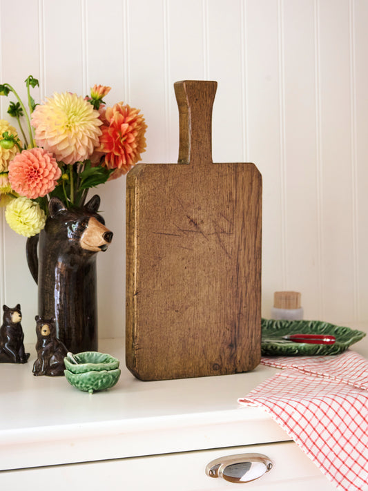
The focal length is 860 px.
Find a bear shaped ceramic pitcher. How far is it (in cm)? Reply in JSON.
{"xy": [69, 271], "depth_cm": 133.2}
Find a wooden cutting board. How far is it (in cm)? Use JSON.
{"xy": [194, 255], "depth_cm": 127.4}
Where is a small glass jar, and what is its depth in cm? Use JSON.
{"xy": [287, 306], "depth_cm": 158.1}
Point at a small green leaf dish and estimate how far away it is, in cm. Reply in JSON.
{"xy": [305, 327], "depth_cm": 153.2}
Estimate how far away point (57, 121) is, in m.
1.317
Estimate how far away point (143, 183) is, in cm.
124.2
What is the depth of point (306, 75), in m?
1.668
